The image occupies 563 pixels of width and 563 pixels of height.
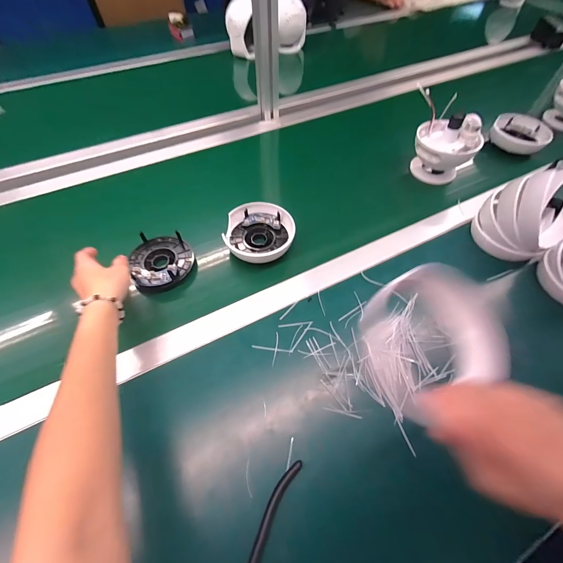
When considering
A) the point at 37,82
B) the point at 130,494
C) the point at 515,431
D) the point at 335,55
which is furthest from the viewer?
the point at 335,55

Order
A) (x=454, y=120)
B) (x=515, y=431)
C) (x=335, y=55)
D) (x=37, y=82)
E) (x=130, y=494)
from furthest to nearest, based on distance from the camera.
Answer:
(x=335, y=55) > (x=37, y=82) > (x=454, y=120) > (x=130, y=494) > (x=515, y=431)

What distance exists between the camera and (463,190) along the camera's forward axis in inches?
28.35

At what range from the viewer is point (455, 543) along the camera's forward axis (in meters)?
0.267

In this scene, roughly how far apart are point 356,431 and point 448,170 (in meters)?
0.533

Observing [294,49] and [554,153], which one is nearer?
[554,153]

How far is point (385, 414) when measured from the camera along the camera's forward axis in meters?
0.330

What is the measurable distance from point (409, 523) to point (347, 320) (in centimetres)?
22.6

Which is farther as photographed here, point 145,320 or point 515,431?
point 145,320

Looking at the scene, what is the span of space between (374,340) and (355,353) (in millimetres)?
33

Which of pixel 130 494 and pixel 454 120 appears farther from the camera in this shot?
pixel 454 120

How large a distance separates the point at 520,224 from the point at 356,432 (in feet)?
1.236

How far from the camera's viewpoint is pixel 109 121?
3.610 ft

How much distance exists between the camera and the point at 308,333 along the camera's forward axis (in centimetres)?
38.9

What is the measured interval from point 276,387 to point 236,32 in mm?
1062

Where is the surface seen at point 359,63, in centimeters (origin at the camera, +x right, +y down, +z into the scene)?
(42.1, -118.0, 149.6)

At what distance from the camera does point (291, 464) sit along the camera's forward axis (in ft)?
1.002

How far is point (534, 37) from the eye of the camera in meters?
1.017

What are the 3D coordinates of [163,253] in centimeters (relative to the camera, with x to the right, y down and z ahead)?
(-19.3, -4.5, 45.2)

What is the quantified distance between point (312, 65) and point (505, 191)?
4.076 ft

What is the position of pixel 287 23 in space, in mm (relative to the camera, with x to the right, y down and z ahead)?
(18, -803, 862)

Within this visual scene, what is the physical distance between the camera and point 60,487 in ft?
0.622

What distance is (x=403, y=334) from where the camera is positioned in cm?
38.6
